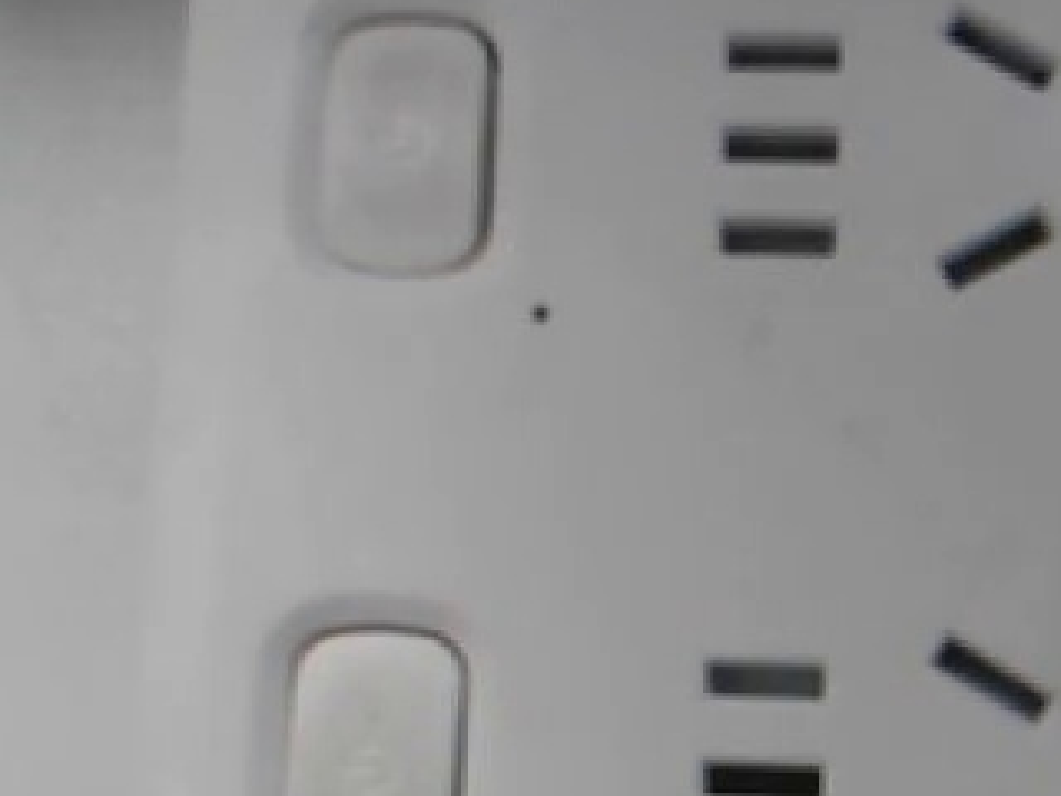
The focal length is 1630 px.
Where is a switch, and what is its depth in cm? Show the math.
Position in the image: (379, 694)
Edges: (289, 767), (458, 776)
Apparent size = sqrt((458 - 289)^2 + (776 - 767)^2) = 169 px
Actual size ≈ 1.0 cm
Depth = focal length * actual size / apparent size = 1630 * 1.0 / 169 = 9.6 cm
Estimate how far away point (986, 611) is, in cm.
9.8
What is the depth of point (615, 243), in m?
0.10
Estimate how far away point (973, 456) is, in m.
0.10
